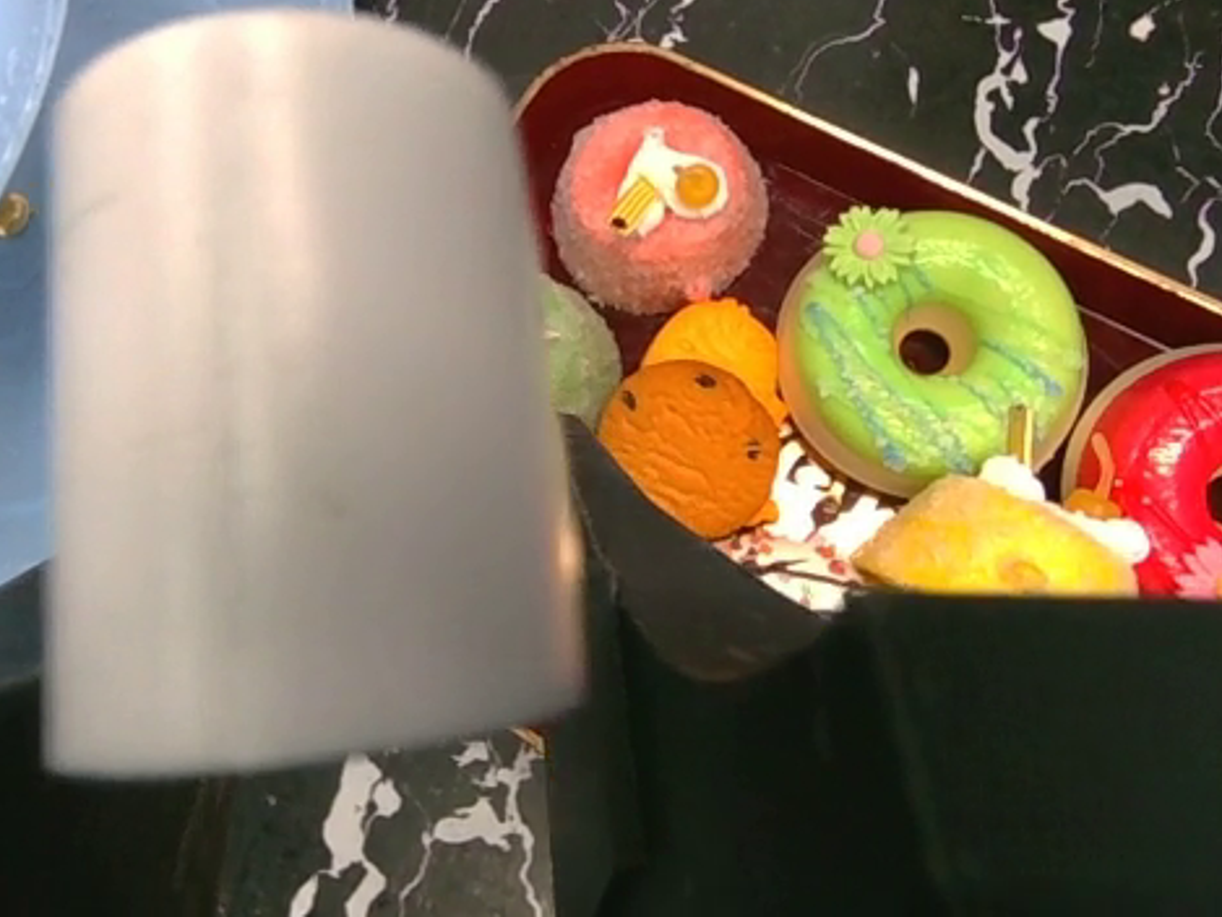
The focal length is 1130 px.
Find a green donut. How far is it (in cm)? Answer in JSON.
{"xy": [931, 316], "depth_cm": 26.5}
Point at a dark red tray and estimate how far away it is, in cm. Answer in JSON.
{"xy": [829, 173], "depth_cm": 29.4}
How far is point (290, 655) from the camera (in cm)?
7.1
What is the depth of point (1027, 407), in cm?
24.2
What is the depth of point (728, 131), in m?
0.30
